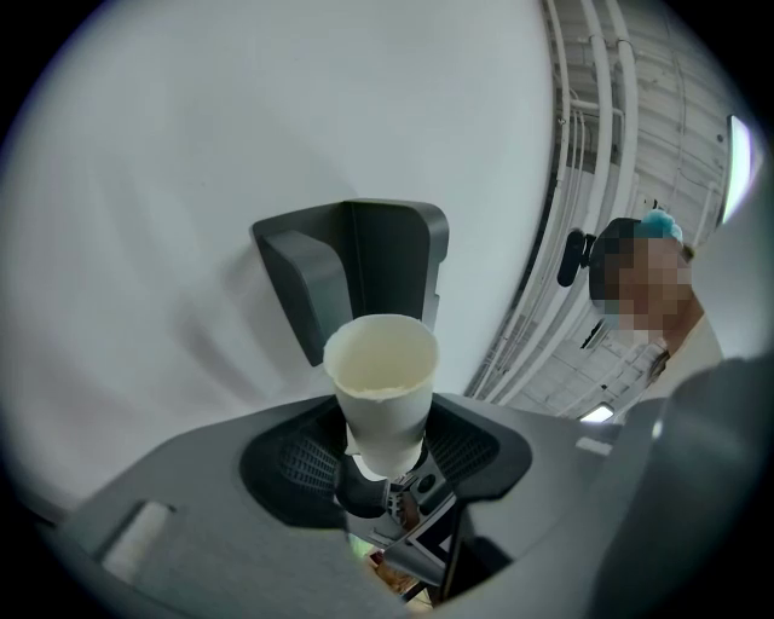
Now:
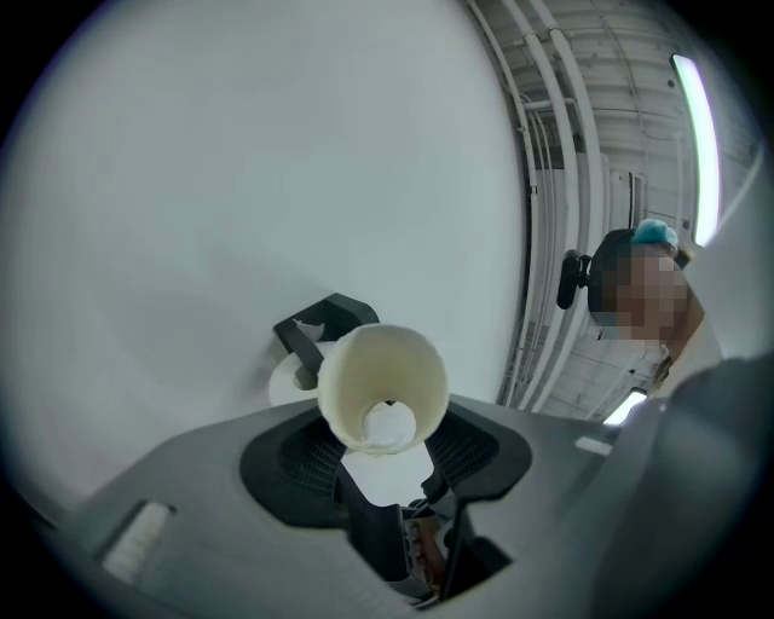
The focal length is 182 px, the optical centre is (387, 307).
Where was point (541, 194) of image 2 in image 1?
[564, 190]
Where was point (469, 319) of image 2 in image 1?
[479, 295]
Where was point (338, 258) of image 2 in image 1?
[376, 150]
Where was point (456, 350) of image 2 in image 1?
[460, 325]
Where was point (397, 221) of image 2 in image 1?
[451, 144]
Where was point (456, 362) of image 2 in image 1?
[456, 338]
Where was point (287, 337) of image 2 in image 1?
[270, 243]
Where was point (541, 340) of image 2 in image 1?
[526, 335]
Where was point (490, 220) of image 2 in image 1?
[521, 196]
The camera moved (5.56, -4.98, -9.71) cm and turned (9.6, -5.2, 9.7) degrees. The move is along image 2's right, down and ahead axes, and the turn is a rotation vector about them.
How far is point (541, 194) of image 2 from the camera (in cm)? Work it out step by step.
In image 1: (564, 190)
Lens distortion: too large to triangulate
Estimated depth ≈ 97.5 cm
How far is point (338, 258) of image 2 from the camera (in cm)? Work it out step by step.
In image 1: (376, 150)
Lens distortion: too large to triangulate
Estimated depth ≈ 27.1 cm
